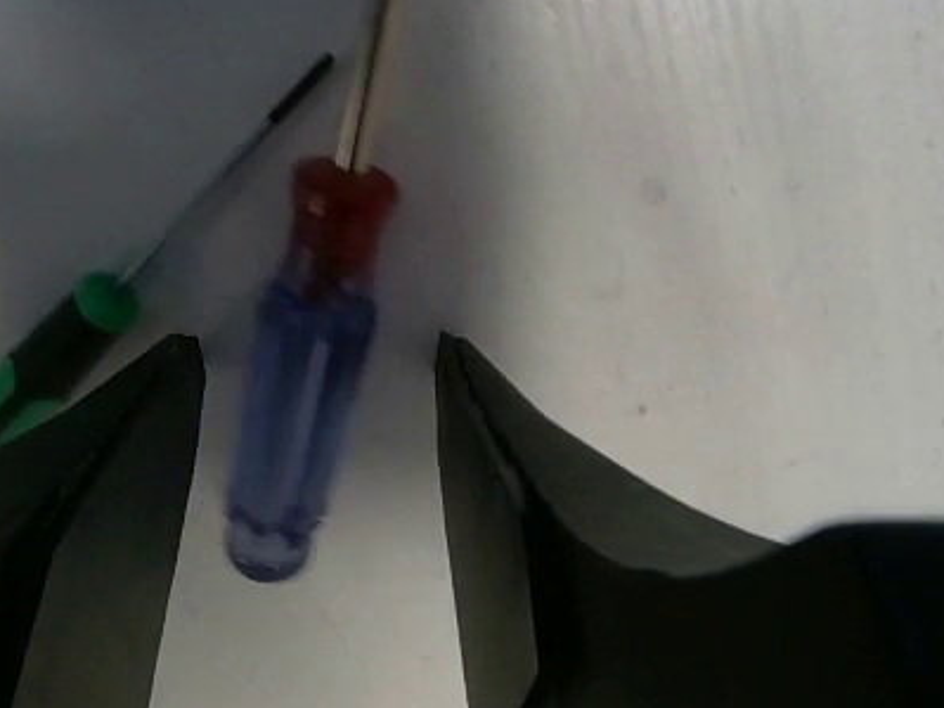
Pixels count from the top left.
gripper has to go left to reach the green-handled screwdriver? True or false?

True

